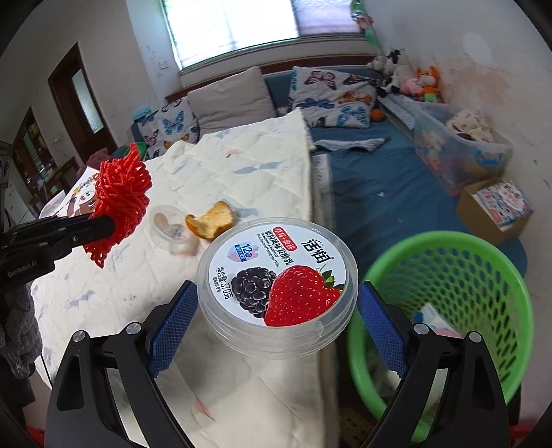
What's the camera's distance to pixel (218, 400)? Use a full sentence. The distance between the lens and pixel (218, 400) is 0.134m.
I want to know how far pixel (219, 101) is from the camera. Use a full sentence. Relative to the camera, pixel (219, 101) sits at a depth of 1.328m.
Measure how far pixel (453, 205) and pixel (252, 254) are from each other. Use a full sentence. Pixel (453, 205) and pixel (252, 254) are 0.783m apart.
